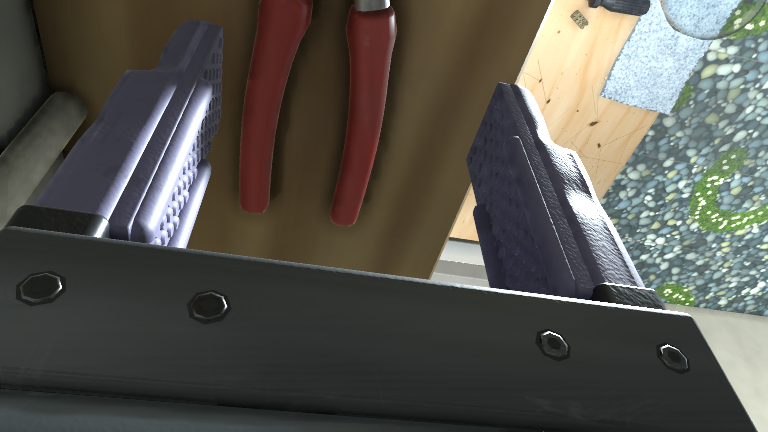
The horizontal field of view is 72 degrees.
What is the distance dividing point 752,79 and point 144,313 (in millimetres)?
2074

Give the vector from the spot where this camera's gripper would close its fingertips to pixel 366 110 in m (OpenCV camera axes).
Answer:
(0.001, -0.007, 0.049)

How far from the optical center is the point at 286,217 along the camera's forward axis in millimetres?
254

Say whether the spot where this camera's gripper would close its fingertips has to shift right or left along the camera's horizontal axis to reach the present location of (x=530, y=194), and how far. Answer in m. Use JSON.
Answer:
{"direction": "right", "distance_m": 0.039}

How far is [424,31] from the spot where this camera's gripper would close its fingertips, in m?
0.06

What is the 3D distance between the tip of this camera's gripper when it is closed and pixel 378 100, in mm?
48

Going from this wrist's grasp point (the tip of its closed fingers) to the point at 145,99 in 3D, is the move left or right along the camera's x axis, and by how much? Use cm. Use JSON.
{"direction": "left", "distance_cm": 3.9}

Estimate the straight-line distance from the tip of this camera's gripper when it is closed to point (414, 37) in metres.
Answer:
0.06

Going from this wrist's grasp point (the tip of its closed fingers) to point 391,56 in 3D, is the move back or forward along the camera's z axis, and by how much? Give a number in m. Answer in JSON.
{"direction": "forward", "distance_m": 0.050}

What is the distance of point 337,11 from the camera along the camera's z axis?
0.19 meters

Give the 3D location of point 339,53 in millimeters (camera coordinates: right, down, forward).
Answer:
(-17, -61, 198)

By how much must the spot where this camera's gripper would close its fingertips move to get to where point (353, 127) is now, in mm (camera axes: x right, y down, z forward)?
(-4, -1, 55)

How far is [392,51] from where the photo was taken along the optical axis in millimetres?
198

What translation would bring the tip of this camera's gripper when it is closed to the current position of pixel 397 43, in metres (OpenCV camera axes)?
(0.013, -0.031, 0.046)

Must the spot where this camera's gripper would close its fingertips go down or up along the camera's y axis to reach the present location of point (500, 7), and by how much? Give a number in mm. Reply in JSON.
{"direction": "up", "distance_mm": 41}

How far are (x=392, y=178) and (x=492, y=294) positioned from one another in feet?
0.56

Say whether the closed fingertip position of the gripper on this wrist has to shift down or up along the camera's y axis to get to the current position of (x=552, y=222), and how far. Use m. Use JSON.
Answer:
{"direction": "down", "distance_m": 0.034}

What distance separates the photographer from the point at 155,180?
0.09m

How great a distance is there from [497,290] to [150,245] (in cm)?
4.6

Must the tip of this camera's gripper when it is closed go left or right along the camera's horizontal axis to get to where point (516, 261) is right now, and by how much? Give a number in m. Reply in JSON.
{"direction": "right", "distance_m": 0.037}
